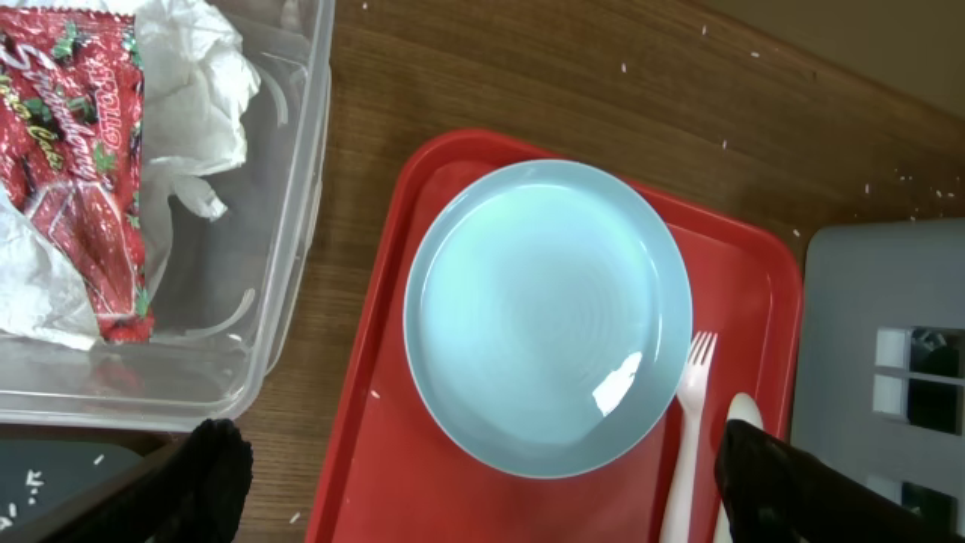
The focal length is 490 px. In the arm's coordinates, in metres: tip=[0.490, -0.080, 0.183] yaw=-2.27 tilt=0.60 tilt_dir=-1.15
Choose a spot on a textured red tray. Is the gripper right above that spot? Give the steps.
Textured red tray: at (407, 490)
Going straight down, the gripper lands at: (383, 355)
Gap right in the image ≈ 0.015 m
Gap up in the image ≈ -0.077 m
Image right, in the arm's axes = (cos(yaw), sin(yaw)) = (cos(-2.27), sin(-2.27)) = (-0.644, -0.765)
Image up, in the arm's axes = (-sin(yaw), cos(yaw)) = (0.765, -0.644)
Move = gap right · image right + gap up · image up = 0.015 · (-0.644, -0.765) + (-0.077) · (0.765, -0.644) = (-0.069, 0.038) m
Goal = tip + move = (0.490, -0.080) + (-0.069, 0.038) = (0.421, -0.042) m
Distance to move = √((-0.069)² + 0.038²) = 0.079 m
Lined up (within 0.02 m)? 0.079 ≥ 0.02, so no
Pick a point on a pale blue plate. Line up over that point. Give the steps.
Pale blue plate: at (548, 319)
Going straight down, the gripper lands at: (383, 355)
Gap right in the image ≈ 0.099 m
Gap up in the image ≈ 0.021 m
Image right, in the arm's axes = (cos(yaw), sin(yaw)) = (cos(-2.27), sin(-2.27)) = (-0.644, -0.765)
Image up, in the arm's axes = (-sin(yaw), cos(yaw)) = (0.765, -0.644)
Move = gap right · image right + gap up · image up = 0.099 · (-0.644, -0.765) + 0.021 · (0.765, -0.644) = (-0.048, -0.089) m
Goal = tip + move = (0.490, -0.080) + (-0.048, -0.089) = (0.442, -0.169) m
Distance to move = √((-0.048)² + (-0.089)²) = 0.101 m
Lined up to begin with (within 0.02 m)? 0.101 ≥ 0.02, so no
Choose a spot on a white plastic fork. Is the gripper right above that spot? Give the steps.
White plastic fork: at (691, 391)
Going straight down, the gripper lands at: (383, 355)
Gap right in the image ≈ 0.203 m
Gap up in the image ≈ -0.027 m
Image right, in the arm's axes = (cos(yaw), sin(yaw)) = (cos(-2.27), sin(-2.27)) = (-0.644, -0.765)
Image up, in the arm's axes = (-sin(yaw), cos(yaw)) = (0.765, -0.644)
Move = gap right · image right + gap up · image up = 0.203 · (-0.644, -0.765) + (-0.027) · (0.765, -0.644) = (-0.151, -0.138) m
Goal = tip + move = (0.490, -0.080) + (-0.151, -0.138) = (0.339, -0.218) m
Distance to move = √((-0.151)² + (-0.138)²) = 0.205 m
Lined up (within 0.02 m)? 0.205 ≥ 0.02, so no
